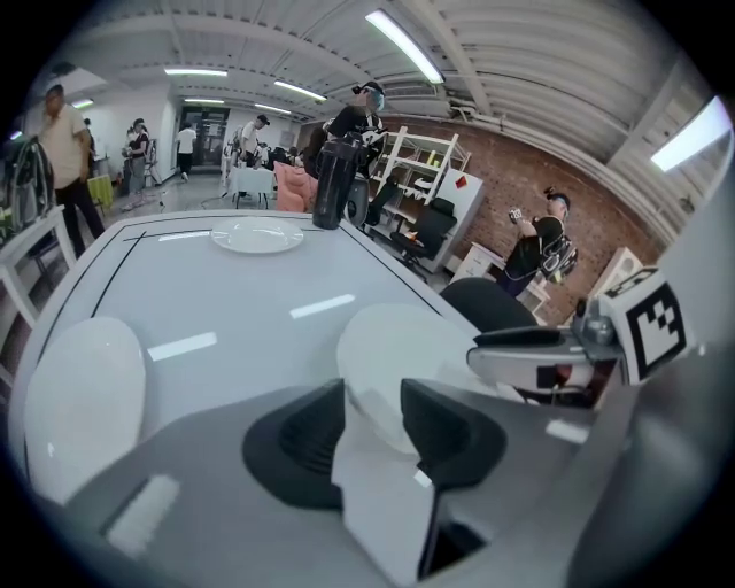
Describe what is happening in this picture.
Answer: A gripper with dark jaws is held over a glossy white table that has white plates and a dark bottle on it. Behind the table, several people are standing or walking around a large room with office chairs, shelves and a brick wall. Some of the people are wearing gear on their heads.
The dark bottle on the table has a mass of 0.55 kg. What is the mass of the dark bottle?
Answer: 0.55 kg
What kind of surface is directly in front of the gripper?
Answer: A glossy white tabletop
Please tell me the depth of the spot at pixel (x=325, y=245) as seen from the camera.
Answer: 30.9 cm.
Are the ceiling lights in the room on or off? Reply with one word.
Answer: On
